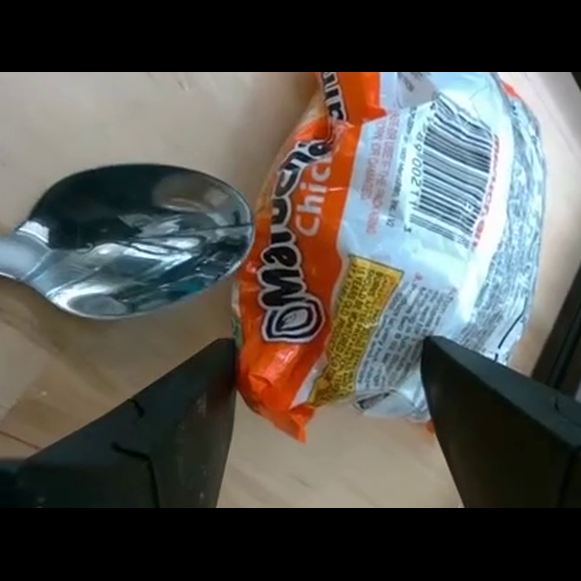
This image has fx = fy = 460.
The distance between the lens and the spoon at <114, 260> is 9.6 centimetres.
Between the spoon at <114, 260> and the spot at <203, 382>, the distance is 3.3 centimetres.
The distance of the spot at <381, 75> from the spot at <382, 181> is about 2.6 centimetres.
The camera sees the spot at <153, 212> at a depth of 9.7 centimetres.
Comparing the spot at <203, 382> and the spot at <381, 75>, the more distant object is the spot at <381, 75>.
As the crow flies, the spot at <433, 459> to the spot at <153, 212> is 13.0 centimetres.
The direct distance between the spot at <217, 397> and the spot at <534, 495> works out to 5.5 centimetres.
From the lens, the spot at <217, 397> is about 8.6 centimetres away.
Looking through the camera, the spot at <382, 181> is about 10.2 centimetres away.
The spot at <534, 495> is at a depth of 7.2 centimetres.
